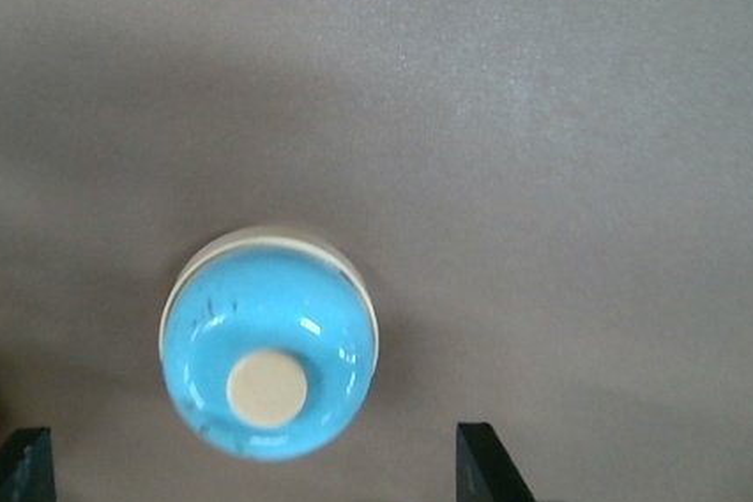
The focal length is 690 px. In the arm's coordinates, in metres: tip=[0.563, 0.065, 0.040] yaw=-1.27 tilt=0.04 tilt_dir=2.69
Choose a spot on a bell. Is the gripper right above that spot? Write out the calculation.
Bell: pixel (269, 347)
Spot straight below the gripper: (256, 424)
Gap right in the image ≈ 0.003 m
Gap up in the image ≈ 0.018 m
Image right, in the arm's axes = (cos(yaw), sin(yaw)) = (cos(-1.27), sin(-1.27)) = (0.296, -0.955)
Image up, in the arm's axes = (-sin(yaw), cos(yaw)) = (0.955, 0.296)
Move = gap right * image right + gap up * image up = 0.003 * (0.296, -0.955) + 0.018 * (0.955, 0.296) = (0.018, 0.002) m
Target = tip + move = (0.563, 0.065) + (0.018, 0.002) = (0.581, 0.067) m
Length of the move = sqrt(0.018^2 + 0.002^2) = 0.018 m
Lined up (within 0.02 m)? 0.018 < 0.02, so yes
